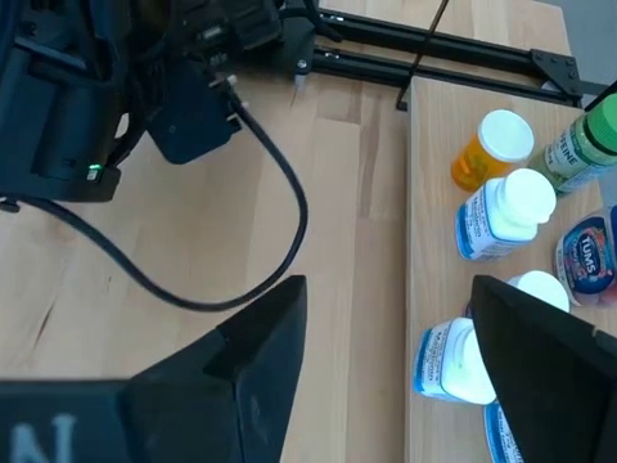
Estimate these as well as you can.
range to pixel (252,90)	43.8 centimeters
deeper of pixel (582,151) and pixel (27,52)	pixel (582,151)
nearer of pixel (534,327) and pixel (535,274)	pixel (534,327)
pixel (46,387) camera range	3.7 centimeters
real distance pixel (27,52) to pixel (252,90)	28.1 centimeters
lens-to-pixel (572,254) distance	32.3 centimeters
